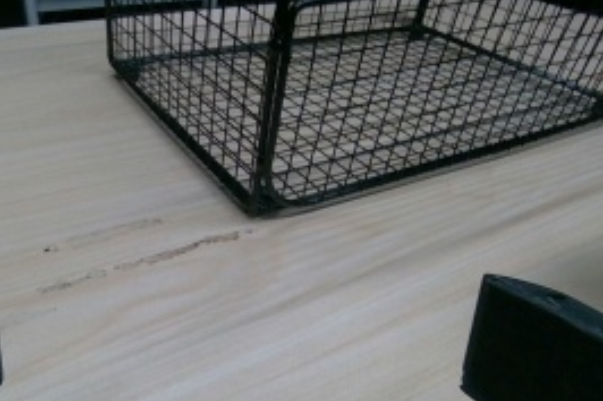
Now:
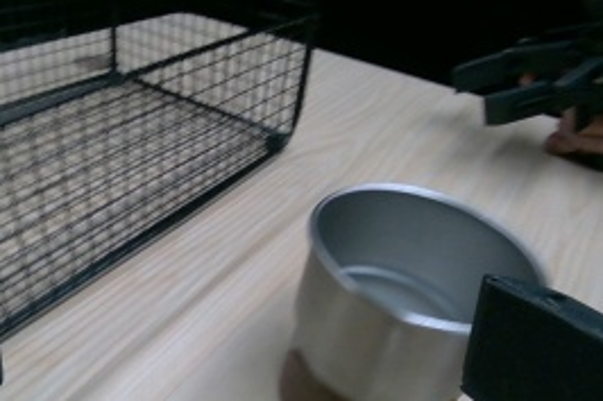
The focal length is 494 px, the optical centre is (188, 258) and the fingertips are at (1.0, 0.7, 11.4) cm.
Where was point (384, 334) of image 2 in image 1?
out of view
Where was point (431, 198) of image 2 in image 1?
out of view
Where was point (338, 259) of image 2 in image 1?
out of view
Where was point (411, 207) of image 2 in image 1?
out of view
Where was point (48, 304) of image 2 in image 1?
[374, 185]
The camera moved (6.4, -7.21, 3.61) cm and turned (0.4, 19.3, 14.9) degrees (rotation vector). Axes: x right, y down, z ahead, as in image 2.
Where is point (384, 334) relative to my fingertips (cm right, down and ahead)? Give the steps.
In image 1: out of view, so can't triangulate
Depth ~ 14.8 cm
Right of the camera = (x - centre x) * depth / focal length = (384 - 188) * 14.8 / 494 = 5.9 cm
Down from the camera = (y - centre y) * depth / focal length = (334 - 258) * 14.8 / 494 = 2.3 cm
From the fingertips = (right, down, depth) - fingertips = (5.9, 2.3, 14.8) - (1.0, 0.7, 11.4) = (4.9, 1.6, 3.4) cm
Between the fingers? no
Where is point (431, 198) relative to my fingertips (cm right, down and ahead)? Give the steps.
In image 1: out of view, so can't triangulate
Depth ~ 19.7 cm
Right of the camera = (x - centre x) * depth / focal length = (431 - 188) * 19.7 / 494 = 9.7 cm
Down from the camera = (y - centre y) * depth / focal length = (198 - 258) * 19.7 / 494 = -2.4 cm
From the fingertips = (right, down, depth) - fingertips = (9.7, -2.4, 19.7) - (1.0, 0.7, 11.4) = (8.7, -3.1, 8.3) cm
Between the fingers? no
